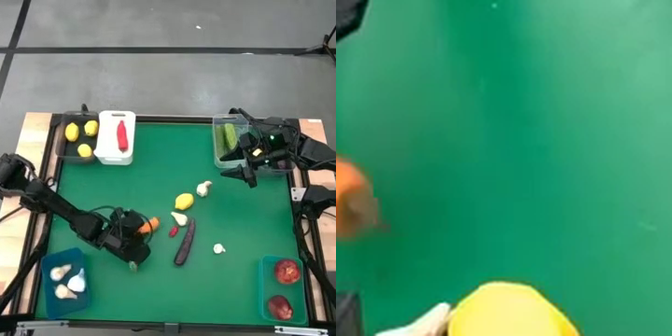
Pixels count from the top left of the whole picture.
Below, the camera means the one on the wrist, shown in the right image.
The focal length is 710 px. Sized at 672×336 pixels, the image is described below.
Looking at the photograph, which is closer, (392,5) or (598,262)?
(598,262)

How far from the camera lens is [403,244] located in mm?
411

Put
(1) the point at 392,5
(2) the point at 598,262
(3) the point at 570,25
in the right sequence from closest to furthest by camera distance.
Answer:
(2) the point at 598,262
(3) the point at 570,25
(1) the point at 392,5

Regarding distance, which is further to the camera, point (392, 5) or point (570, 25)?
point (392, 5)

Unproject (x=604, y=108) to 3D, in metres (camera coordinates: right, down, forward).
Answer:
(0.059, -0.035, 0.427)

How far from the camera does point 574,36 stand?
0.482 m

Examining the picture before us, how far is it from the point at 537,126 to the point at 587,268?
4.43 inches

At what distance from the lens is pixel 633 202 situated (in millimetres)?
374

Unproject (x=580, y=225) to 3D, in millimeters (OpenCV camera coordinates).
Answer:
(40, 30, 377)

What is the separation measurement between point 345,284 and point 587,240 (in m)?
0.142

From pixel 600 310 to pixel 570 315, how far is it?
15mm

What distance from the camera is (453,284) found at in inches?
14.90

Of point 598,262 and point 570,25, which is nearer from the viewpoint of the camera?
point 598,262

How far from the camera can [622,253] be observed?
1.166 feet

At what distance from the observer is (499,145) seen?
0.438 meters

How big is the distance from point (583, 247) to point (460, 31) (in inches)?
9.05

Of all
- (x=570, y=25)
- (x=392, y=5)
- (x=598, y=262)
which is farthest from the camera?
(x=392, y=5)

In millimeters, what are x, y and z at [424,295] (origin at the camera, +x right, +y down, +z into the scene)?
(-43, 69, 381)

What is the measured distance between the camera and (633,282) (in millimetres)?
342

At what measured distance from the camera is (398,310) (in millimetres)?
380

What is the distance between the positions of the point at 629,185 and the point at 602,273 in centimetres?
5.5

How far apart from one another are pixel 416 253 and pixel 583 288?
104 millimetres

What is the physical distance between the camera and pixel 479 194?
417 millimetres
